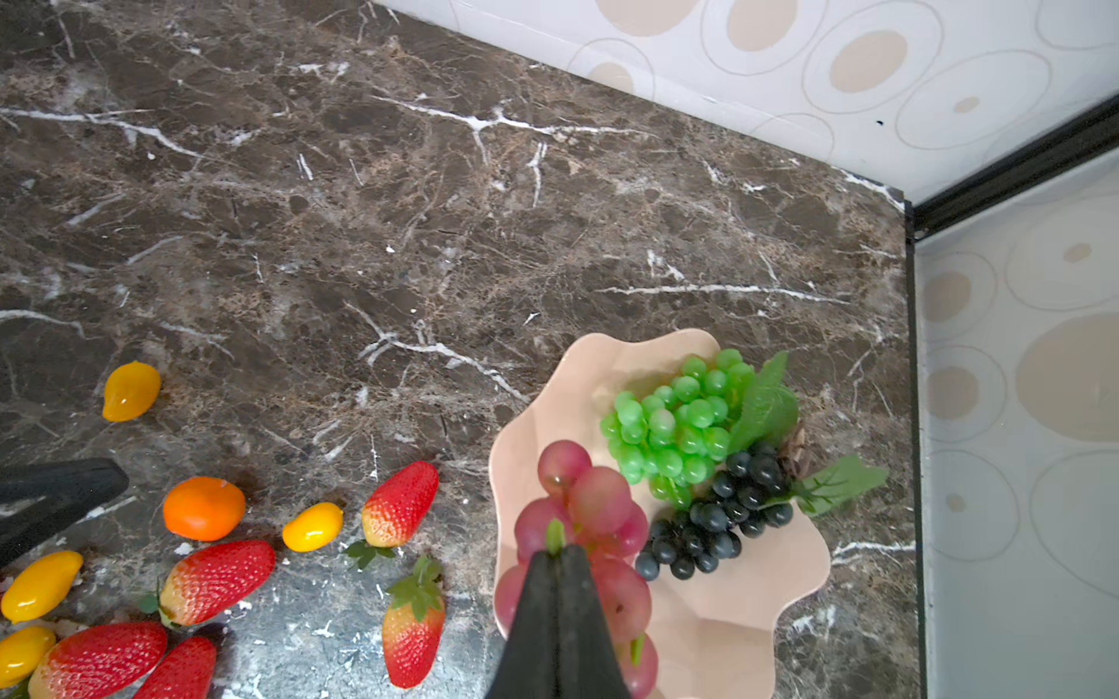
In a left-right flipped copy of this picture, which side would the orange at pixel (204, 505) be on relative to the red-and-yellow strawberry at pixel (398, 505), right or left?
Right
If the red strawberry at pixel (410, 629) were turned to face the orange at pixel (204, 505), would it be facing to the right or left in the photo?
Left
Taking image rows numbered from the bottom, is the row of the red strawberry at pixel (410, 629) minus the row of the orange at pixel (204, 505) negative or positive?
Negative
